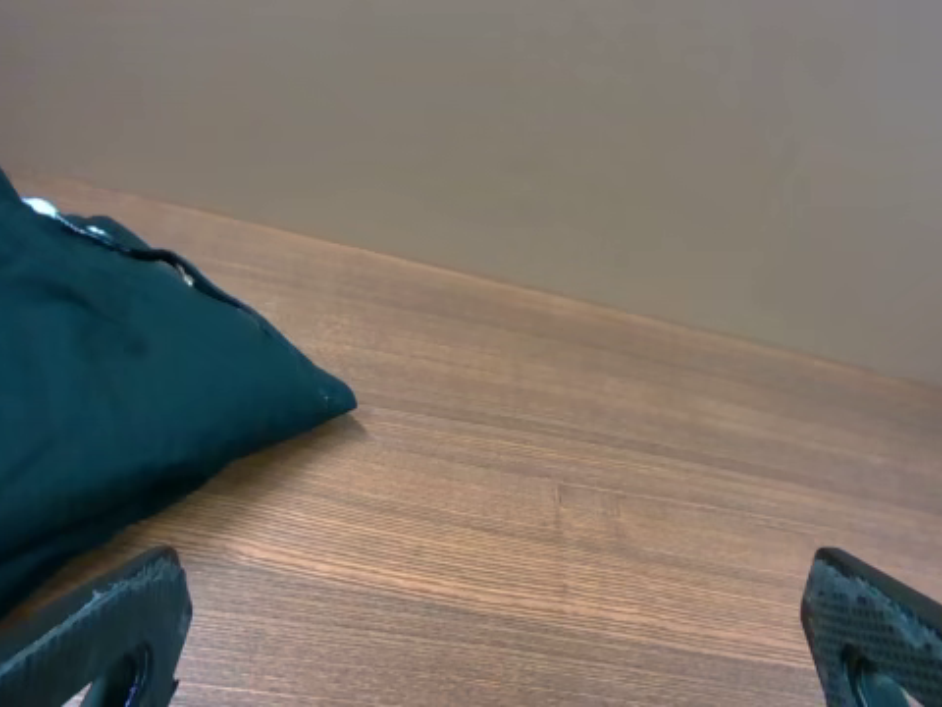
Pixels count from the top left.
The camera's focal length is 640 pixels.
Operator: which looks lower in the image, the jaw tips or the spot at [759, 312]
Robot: the jaw tips
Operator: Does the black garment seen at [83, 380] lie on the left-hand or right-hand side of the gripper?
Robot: left
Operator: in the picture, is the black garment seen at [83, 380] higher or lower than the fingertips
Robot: higher
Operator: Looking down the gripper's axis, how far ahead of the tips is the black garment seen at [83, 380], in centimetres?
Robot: 16.5
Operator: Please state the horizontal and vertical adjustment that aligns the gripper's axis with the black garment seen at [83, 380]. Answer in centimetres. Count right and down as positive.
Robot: -17.7, 5.6
